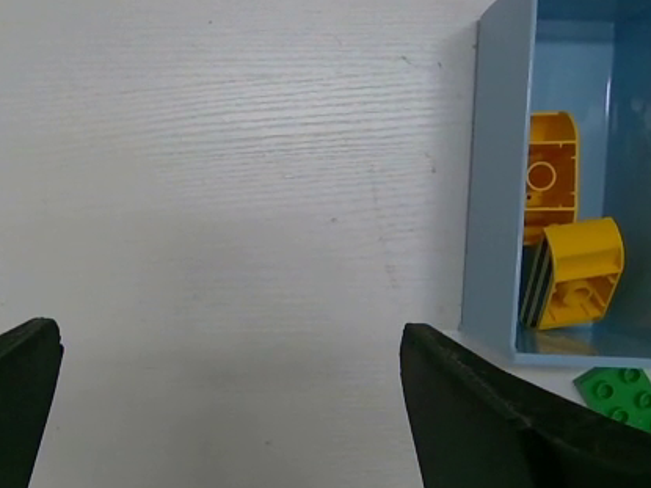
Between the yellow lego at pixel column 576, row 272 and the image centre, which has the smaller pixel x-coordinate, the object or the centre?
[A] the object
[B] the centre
[B] the centre
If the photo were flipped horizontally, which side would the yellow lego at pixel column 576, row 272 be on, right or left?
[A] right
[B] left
[B] left
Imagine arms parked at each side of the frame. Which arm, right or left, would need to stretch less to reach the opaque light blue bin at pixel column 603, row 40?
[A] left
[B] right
[B] right
